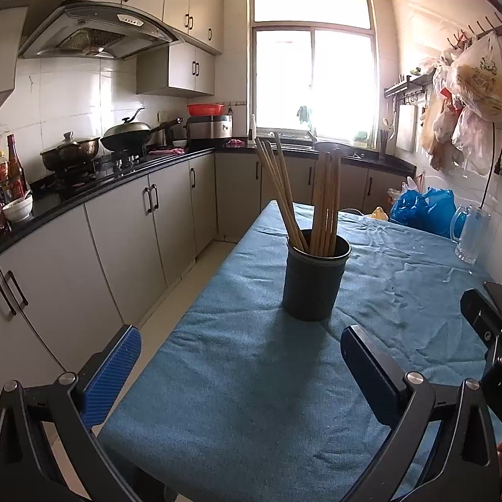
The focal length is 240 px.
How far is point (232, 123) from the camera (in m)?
1.940
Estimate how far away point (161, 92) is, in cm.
142.2
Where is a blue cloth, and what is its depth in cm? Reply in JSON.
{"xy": [248, 405], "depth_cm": 20.3}
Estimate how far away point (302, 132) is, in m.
1.875
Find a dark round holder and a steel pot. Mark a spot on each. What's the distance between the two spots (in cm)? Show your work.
Dark round holder: at (313, 279), depth ~ 26.7 cm
Steel pot: at (70, 152), depth ~ 71.2 cm
Offset across the image ~ 90.5 cm
Depth offset = 71.2 - 26.7 = 44.5 cm
Straight-line distance = sqrt(offset across the image**2 + depth offset**2) = sqrt(90.5**2 + 44.5**2) = 100.8 cm
